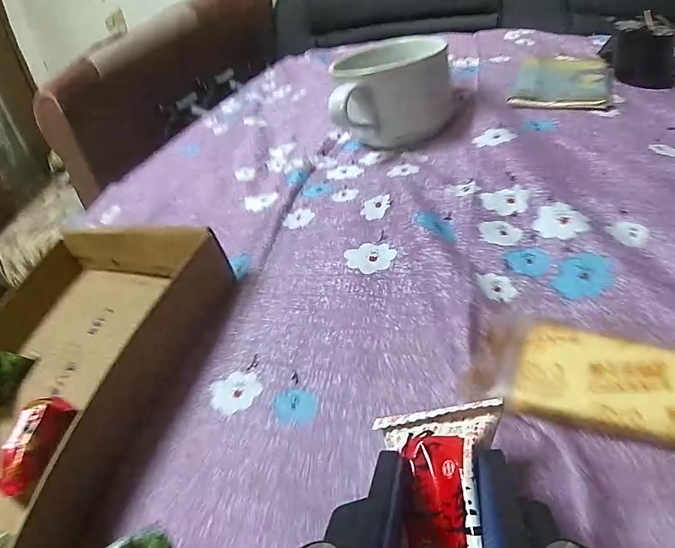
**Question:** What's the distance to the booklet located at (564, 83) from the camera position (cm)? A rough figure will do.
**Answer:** Its depth is about 34 cm.

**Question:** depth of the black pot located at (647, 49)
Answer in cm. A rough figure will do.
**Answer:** 30 cm, roughly.

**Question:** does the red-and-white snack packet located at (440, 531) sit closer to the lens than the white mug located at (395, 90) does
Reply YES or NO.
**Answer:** YES

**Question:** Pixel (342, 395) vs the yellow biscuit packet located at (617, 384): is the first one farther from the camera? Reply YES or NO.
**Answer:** YES

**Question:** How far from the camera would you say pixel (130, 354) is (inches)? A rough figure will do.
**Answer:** Looks like 8 in.

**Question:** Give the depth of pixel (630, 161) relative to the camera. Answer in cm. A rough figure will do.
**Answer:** I'd say 24 cm.

